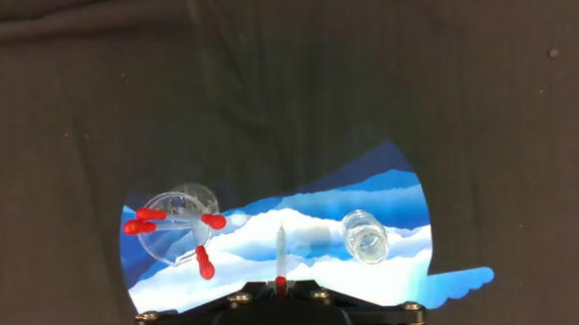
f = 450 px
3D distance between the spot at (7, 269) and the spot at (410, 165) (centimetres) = 49
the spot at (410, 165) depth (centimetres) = 52
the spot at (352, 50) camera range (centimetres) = 50
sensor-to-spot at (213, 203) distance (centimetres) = 51
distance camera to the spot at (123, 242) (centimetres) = 52
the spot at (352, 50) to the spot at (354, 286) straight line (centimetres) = 28
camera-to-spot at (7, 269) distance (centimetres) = 52
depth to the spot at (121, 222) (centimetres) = 52
